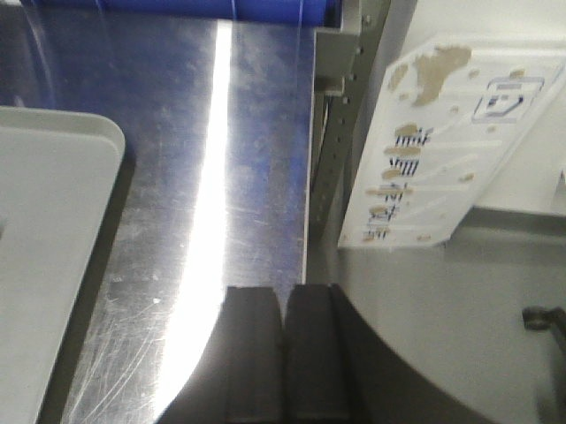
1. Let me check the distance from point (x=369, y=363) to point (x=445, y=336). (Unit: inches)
roughly 42 inches
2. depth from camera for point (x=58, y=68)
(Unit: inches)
roughly 15 inches
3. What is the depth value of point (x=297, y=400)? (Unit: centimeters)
roughly 8 centimeters
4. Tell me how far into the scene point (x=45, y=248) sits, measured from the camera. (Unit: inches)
roughly 11 inches
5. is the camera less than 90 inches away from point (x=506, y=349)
yes
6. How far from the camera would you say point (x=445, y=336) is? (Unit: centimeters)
roughly 104 centimeters
